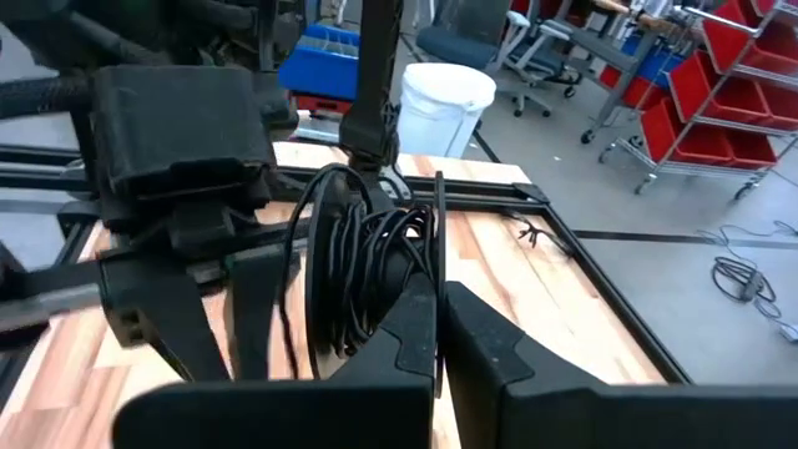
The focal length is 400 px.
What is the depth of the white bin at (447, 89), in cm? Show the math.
True size ≈ 36.6 cm
Opposite edges: (402, 106), (480, 114)
Size in pixels = √((480 - 402)² + (114 - 106)²) = 78 px
Depth = focal length × true size / size in pixels = 400 × 36.6 / 78 = 187.7 cm
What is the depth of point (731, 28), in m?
2.369
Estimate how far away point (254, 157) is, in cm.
13.6
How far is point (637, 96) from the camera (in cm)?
307.8
